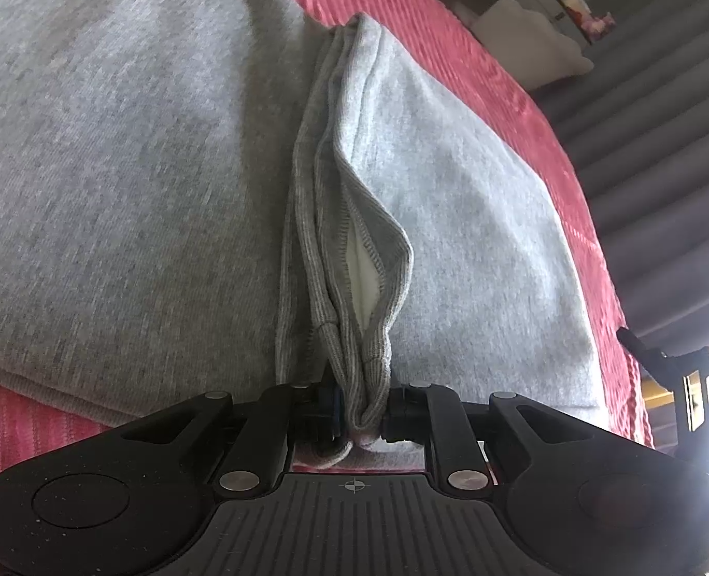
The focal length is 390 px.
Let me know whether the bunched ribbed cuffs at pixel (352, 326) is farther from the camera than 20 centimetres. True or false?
false
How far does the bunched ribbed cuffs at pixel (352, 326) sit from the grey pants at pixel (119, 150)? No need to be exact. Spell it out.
eleven centimetres
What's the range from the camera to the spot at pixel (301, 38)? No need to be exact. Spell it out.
nineteen centimetres
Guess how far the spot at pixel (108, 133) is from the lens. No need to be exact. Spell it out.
eleven centimetres
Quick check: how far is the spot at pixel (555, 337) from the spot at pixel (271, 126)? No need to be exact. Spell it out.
twenty-three centimetres
